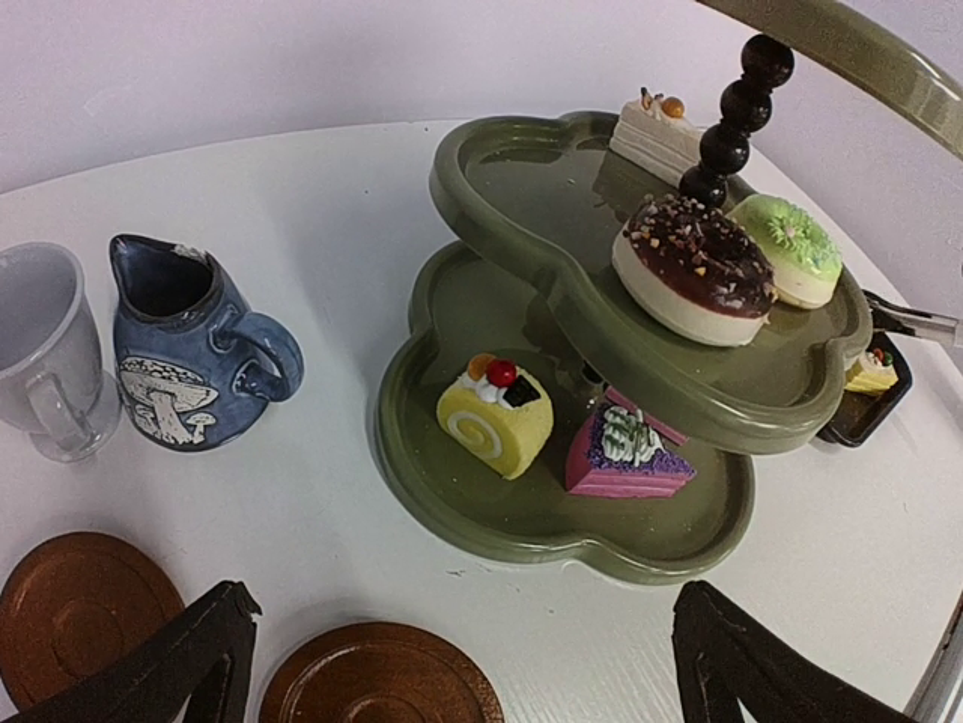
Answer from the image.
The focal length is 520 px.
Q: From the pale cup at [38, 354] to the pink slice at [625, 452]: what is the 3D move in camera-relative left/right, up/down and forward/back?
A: Right 26.2cm, then down 5.4cm, then forward 10.8cm
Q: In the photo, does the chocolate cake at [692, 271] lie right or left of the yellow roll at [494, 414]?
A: Right
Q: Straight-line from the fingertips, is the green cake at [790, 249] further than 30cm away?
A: Nope
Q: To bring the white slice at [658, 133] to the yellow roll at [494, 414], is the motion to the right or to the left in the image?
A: Left
